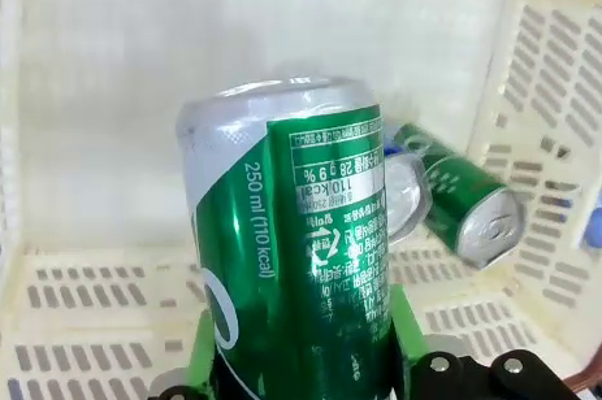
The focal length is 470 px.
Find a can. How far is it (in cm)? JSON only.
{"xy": [285, 173], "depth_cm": 10.4}
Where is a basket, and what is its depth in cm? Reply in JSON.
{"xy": [57, 17], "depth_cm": 25.1}
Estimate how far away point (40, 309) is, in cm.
25.7
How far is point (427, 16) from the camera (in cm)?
32.4
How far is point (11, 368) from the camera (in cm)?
21.2
